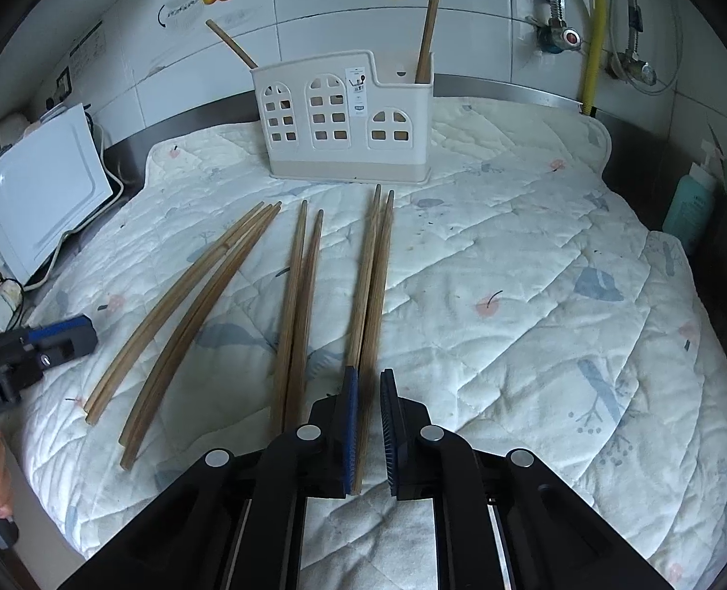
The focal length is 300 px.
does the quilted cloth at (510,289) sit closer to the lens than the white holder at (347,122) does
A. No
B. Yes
B. Yes
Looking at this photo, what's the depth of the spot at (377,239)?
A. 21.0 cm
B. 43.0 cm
A. 21.0 cm
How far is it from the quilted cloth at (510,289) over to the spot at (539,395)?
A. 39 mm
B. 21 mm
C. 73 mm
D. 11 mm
C. 73 mm
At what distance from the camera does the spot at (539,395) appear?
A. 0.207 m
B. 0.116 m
B. 0.116 m
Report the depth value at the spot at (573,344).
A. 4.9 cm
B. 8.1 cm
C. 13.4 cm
C. 13.4 cm
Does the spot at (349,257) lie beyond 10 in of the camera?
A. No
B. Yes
A. No
